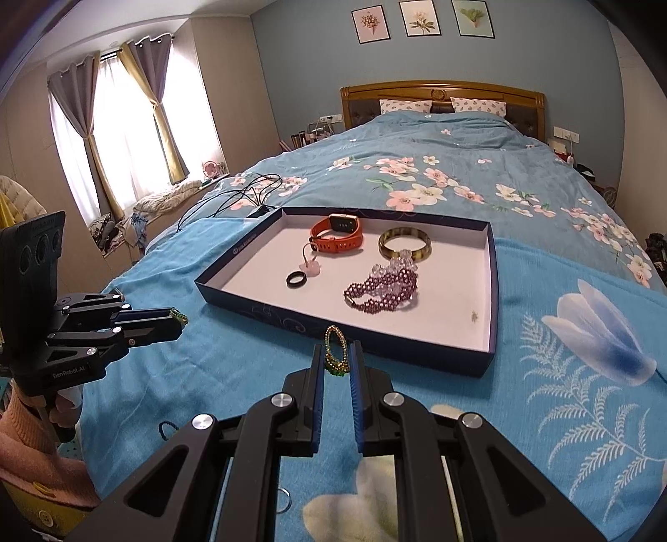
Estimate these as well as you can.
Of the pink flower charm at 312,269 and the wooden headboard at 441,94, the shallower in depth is the pink flower charm.
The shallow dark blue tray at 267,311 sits 8.7 inches from the camera.
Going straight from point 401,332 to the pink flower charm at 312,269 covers 5.0 inches.
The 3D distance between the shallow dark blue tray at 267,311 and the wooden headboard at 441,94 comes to 87.2 inches.
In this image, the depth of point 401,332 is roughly 8.0 inches.
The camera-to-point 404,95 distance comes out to 64.0 inches.
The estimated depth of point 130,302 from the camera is 12.5 inches.
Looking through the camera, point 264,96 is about 87.1 inches away.
